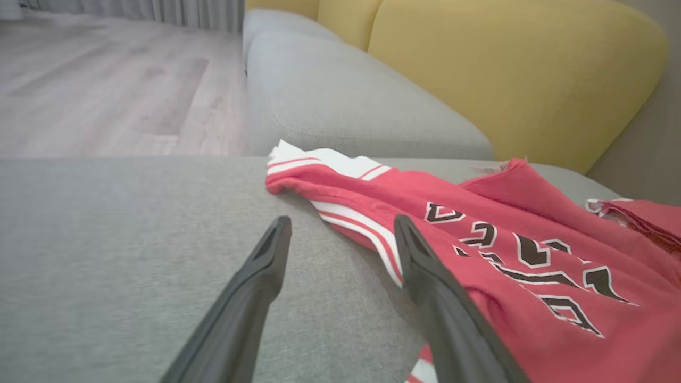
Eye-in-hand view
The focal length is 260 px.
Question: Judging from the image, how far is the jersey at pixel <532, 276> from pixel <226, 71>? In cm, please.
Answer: 199.2

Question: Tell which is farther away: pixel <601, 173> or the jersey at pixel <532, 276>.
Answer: pixel <601, 173>

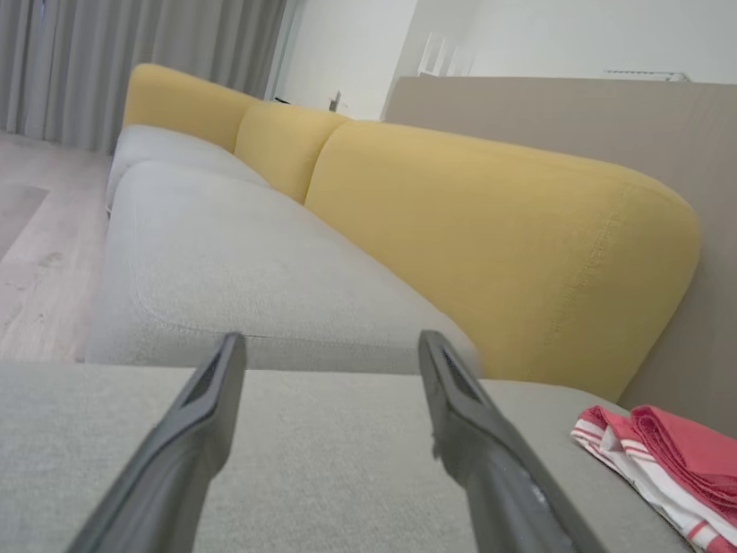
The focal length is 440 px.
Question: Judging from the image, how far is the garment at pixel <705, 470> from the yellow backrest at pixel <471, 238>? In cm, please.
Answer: 57.2

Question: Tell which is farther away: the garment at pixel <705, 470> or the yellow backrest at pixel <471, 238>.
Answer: yellow backrest

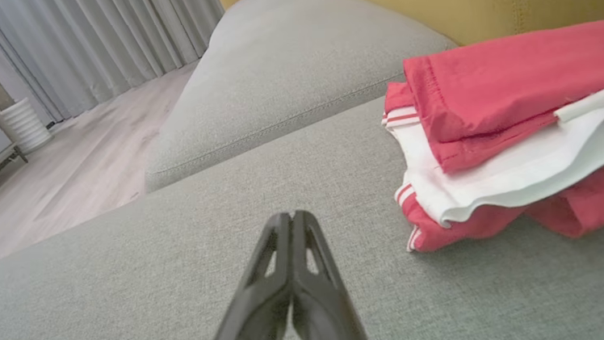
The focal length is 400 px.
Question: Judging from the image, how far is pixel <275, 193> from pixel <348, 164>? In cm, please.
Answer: 6.2

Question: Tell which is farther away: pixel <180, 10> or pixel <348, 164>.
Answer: pixel <180, 10>

